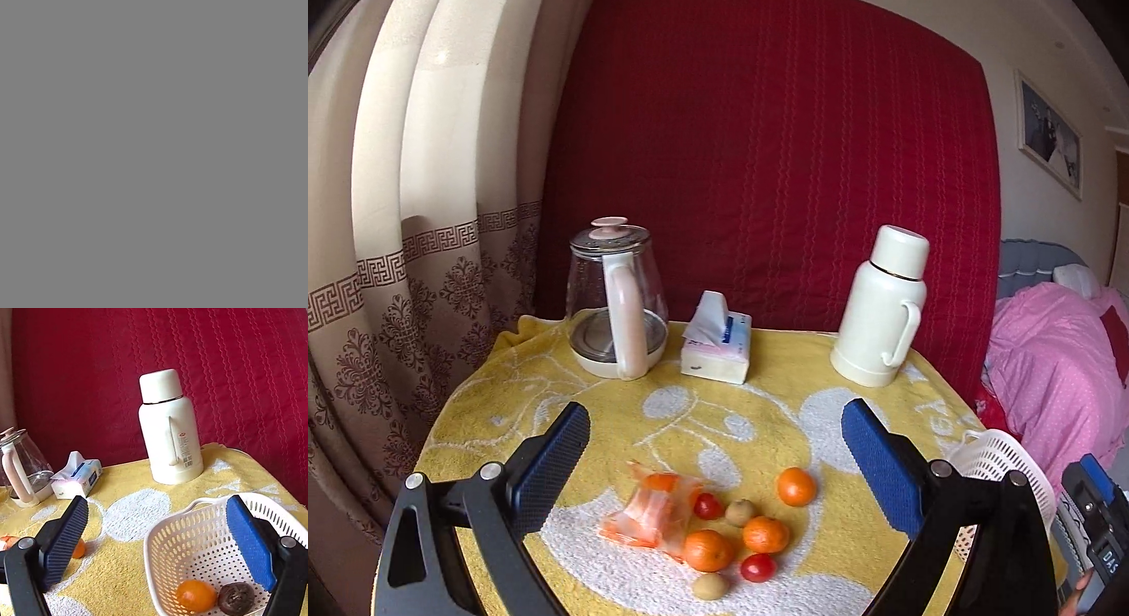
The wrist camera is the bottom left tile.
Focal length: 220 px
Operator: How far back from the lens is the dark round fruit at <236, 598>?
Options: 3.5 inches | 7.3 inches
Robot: 7.3 inches
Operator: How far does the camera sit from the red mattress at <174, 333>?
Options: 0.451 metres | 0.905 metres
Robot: 0.905 metres
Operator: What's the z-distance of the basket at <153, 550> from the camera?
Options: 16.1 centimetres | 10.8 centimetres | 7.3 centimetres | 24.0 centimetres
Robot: 24.0 centimetres
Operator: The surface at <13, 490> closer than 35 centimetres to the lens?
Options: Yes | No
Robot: No
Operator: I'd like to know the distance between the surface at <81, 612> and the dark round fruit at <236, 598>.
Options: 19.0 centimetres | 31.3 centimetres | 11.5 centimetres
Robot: 19.0 centimetres
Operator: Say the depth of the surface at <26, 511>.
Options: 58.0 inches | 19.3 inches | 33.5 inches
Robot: 19.3 inches
